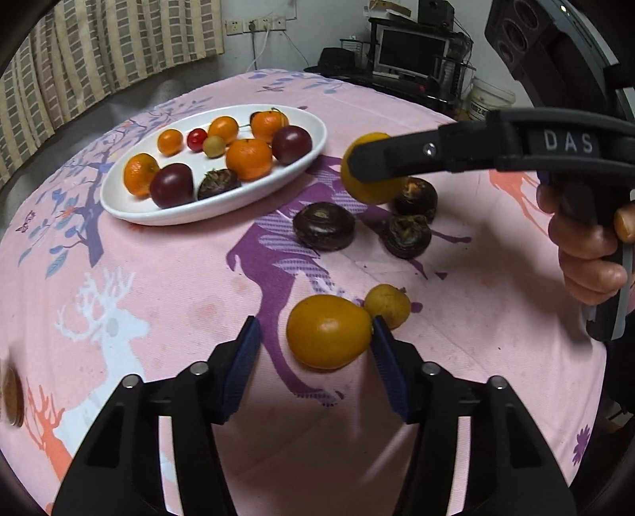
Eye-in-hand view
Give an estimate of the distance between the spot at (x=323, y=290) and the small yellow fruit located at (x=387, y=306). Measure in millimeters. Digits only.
43

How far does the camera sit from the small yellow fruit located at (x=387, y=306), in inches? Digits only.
4.8

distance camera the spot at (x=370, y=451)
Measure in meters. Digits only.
0.091

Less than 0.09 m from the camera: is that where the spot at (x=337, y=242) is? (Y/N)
N.

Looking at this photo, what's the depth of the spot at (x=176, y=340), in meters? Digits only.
0.126

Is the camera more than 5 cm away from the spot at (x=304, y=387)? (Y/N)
Y.

